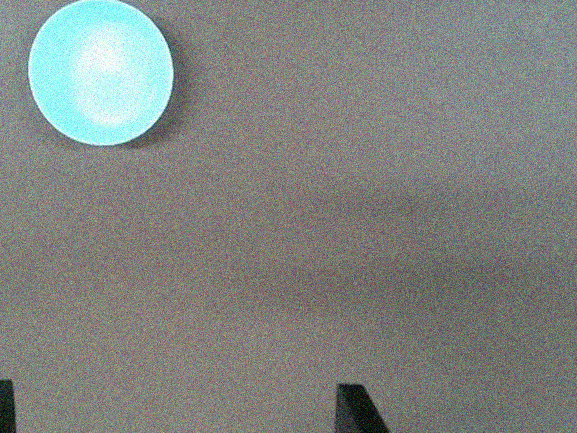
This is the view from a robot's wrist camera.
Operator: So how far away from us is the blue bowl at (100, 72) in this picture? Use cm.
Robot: 49 cm.
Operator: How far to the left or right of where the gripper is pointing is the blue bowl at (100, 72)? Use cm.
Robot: Left: 9 cm.
